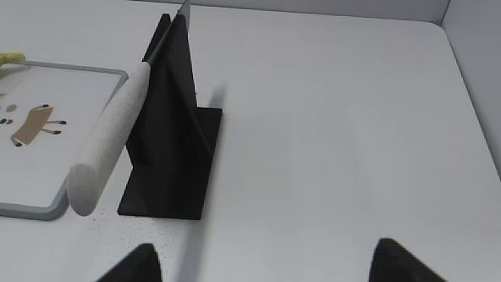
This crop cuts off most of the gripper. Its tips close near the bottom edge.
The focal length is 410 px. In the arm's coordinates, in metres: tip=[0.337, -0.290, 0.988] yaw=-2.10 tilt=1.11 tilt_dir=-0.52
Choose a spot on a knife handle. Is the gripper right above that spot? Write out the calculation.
Knife handle: pixel (106, 144)
Spot straight below the gripper: below the image
Gap right in the image ~ -0.096 m
Gap up in the image ~ 0.124 m
Image right, in the arm's axes = (cos(yaw), sin(yaw)) = (cos(-2.10), sin(-2.10)) = (-0.505, -0.863)
Image up, in the arm's axes = (-sin(yaw), cos(yaw)) = (0.863, -0.505)
Move = gap right * image right + gap up * image up = -0.096 * (-0.505, -0.863) + 0.124 * (0.863, -0.505) = (0.155, 0.020) m
Goal = tip + move = (0.337, -0.290) + (0.155, 0.020) = (0.492, -0.270) m
Length of the move = sqrt(0.155**2 + 0.020**2) = 0.156 m
Lined up (within 0.02 m)? 0.156 >= 0.02, so no
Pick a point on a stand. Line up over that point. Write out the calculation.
Stand: pixel (173, 127)
Spot straight below the gripper: below the image
Gap right in the image ~ -0.083 m
Gap up in the image ~ 0.229 m
Image right, in the arm's axes = (cos(yaw), sin(yaw)) = (cos(-2.10), sin(-2.10)) = (-0.505, -0.863)
Image up, in the arm's axes = (-sin(yaw), cos(yaw)) = (0.863, -0.505)
Move = gap right * image right + gap up * image up = -0.083 * (-0.505, -0.863) + 0.229 * (0.863, -0.505) = (0.240, -0.044) m
Goal = tip + move = (0.337, -0.290) + (0.240, -0.044) = (0.577, -0.334) m
Length of the move = sqrt(0.240**2 + (-0.044)**2) = 0.244 m
Lined up before the move (within 0.02 m)? 0.244 >= 0.02, so no
